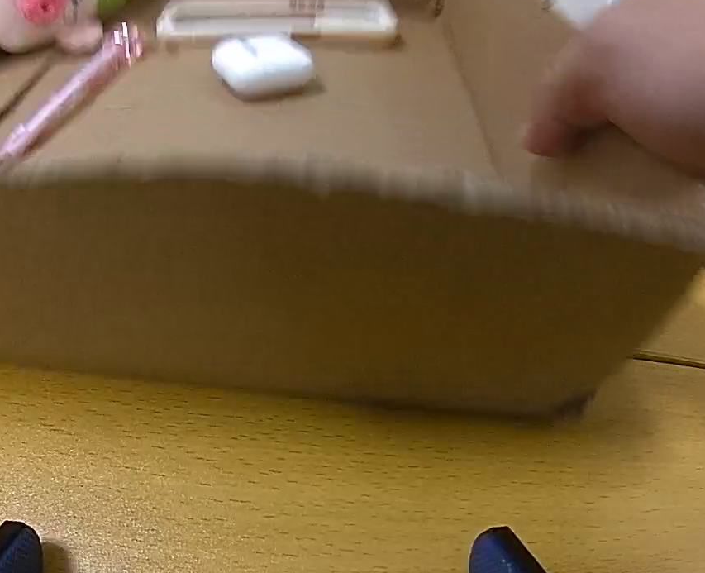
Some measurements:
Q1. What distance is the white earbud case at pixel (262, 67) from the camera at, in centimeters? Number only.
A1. 22.5

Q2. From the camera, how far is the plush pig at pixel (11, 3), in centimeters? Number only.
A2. 23.5

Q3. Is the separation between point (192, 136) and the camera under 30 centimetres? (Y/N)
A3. Y

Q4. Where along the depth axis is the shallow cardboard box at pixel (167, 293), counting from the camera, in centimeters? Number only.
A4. 8.9

